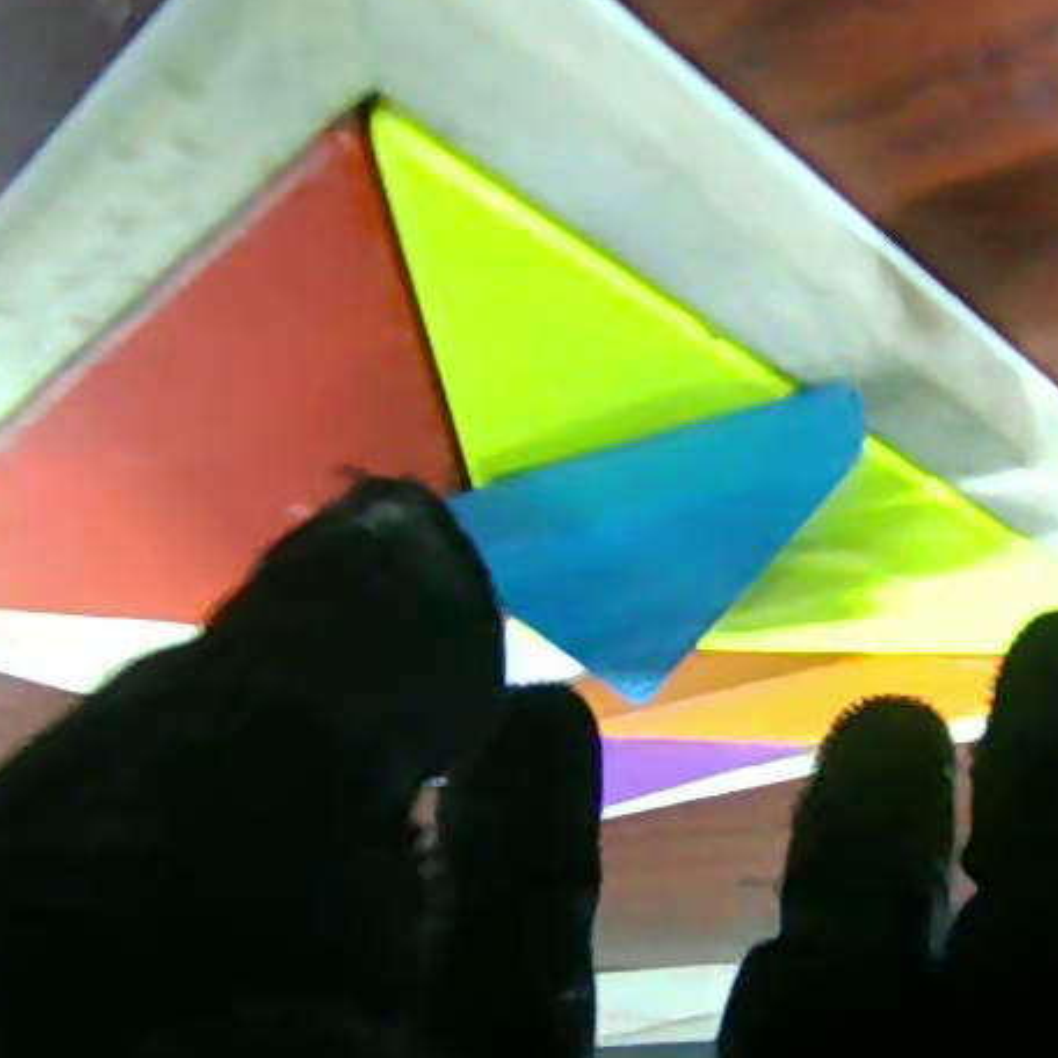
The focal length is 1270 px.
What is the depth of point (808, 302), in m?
0.12
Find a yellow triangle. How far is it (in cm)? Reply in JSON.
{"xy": [578, 363], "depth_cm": 12.4}
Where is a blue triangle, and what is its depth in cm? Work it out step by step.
Pixel: (632, 537)
Endpoints: (652, 436), (707, 630)
Size in the image = sqrt((707 - 652)**2 + (630 - 436)**2) = 202 px
Real size ~ 2.1 cm
Distance from the camera = focal length * real size / size in the image = 1270 * 2.1 / 202 = 13.2 cm
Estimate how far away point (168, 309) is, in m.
0.12
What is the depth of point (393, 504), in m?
0.09
